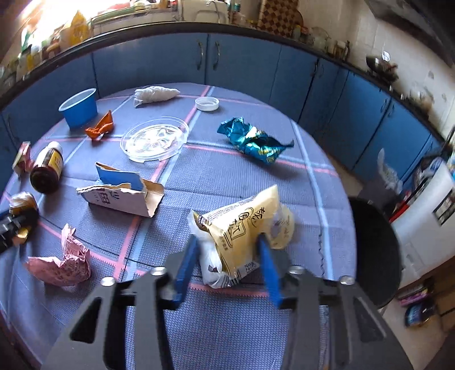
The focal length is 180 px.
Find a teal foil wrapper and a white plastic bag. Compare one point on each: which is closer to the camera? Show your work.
Teal foil wrapper: at (253, 142), depth ≈ 18.3 cm
White plastic bag: at (155, 95), depth ≈ 26.5 cm
Comparison: 18.3 < 26.5
Closer: teal foil wrapper
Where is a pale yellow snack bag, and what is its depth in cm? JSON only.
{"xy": [244, 228], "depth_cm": 10.4}
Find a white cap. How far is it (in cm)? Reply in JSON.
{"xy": [207, 103], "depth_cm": 27.6}
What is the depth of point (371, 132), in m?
0.892
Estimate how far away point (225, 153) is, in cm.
20.0
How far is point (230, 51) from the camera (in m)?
0.492
